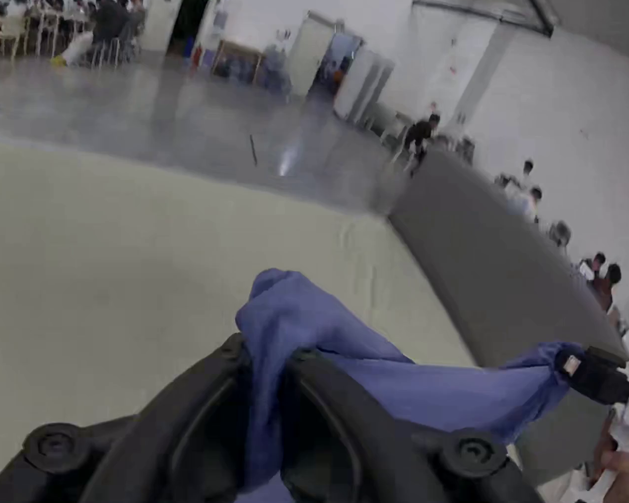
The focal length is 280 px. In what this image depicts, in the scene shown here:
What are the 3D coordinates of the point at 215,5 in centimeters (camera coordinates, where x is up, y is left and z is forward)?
(541.7, 197.9, 431.4)

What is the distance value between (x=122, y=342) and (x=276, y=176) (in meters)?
2.276

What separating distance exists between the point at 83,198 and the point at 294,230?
0.741m

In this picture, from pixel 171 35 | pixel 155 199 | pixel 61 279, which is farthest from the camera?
pixel 171 35

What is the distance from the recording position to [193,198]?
0.895 meters

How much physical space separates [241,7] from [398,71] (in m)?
4.696

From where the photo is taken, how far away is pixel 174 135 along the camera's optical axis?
88.30 inches

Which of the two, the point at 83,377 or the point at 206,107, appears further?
the point at 206,107

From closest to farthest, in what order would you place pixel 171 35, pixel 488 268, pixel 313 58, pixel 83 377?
pixel 83 377, pixel 488 268, pixel 171 35, pixel 313 58

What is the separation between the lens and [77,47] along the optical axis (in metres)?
2.230

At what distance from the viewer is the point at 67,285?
0.462 meters

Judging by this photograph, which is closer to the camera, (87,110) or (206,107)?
(87,110)

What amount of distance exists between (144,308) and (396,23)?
8528mm

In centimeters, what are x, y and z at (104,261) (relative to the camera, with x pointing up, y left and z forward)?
(-3.9, 50.6, 55.7)

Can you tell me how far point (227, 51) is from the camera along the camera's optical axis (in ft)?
16.088

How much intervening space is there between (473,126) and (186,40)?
7.856 meters

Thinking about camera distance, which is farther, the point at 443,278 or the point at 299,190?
the point at 299,190

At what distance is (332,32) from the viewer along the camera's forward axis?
5.626 meters

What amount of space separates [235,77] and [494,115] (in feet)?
21.761

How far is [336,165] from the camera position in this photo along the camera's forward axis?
3617 millimetres

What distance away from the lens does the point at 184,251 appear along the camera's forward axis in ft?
2.363

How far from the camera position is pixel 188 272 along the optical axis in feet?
2.234

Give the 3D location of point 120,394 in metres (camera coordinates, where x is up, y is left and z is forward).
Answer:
(-0.281, 0.341, 0.400)
